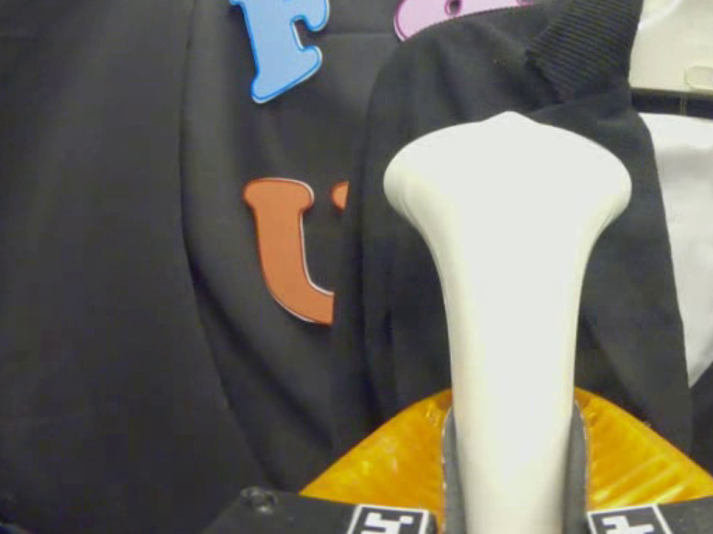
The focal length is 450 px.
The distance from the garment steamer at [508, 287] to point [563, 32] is 6.4 inches.
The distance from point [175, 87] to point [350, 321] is 30.4 inches.
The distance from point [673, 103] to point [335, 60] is 25.6 inches.
